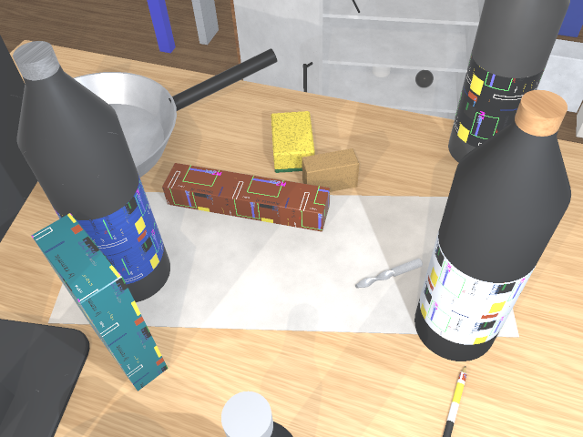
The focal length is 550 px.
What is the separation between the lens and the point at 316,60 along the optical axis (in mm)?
1624

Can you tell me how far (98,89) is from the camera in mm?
863

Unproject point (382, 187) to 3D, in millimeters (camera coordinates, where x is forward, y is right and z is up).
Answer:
(747, 123, 43)

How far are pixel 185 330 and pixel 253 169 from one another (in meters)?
0.259

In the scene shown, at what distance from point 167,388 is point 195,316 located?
87mm

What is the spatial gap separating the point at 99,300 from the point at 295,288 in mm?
258

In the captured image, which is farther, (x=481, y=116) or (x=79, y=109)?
(x=481, y=116)

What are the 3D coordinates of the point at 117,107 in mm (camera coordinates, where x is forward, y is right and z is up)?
(866, -274, 174)

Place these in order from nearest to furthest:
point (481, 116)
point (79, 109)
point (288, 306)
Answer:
point (79, 109) → point (288, 306) → point (481, 116)

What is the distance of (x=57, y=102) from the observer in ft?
1.468

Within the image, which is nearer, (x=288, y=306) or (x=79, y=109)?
(x=79, y=109)

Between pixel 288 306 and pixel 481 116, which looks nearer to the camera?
pixel 288 306

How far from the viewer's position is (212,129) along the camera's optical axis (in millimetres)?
833

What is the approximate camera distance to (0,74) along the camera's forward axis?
0.537m

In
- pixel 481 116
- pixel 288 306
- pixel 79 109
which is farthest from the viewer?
pixel 481 116

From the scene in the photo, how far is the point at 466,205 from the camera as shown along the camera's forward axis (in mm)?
423

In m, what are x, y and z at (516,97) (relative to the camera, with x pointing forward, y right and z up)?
(0.662, 0.271, 0.145)

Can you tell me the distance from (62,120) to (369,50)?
1.632m

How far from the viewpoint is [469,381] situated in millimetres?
572

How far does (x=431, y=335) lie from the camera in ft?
1.886

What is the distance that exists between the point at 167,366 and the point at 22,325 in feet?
0.585

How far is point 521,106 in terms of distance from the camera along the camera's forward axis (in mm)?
372

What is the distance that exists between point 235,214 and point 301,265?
116mm
